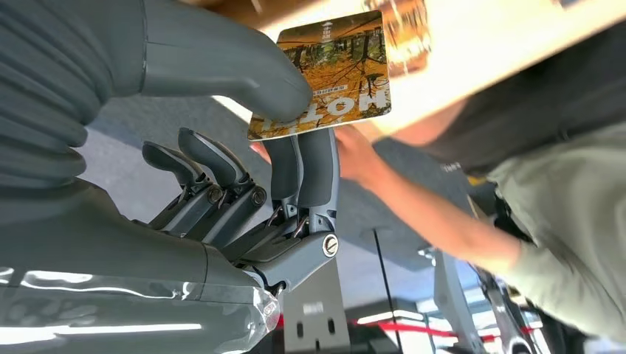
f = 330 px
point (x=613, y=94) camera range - 27.8 in
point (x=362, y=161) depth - 20.7 in
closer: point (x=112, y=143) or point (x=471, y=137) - point (x=471, y=137)
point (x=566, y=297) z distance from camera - 24.1 in
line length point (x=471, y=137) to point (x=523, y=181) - 7.7 in
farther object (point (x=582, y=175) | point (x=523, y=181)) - point (x=523, y=181)
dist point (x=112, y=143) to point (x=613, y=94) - 70.3 in
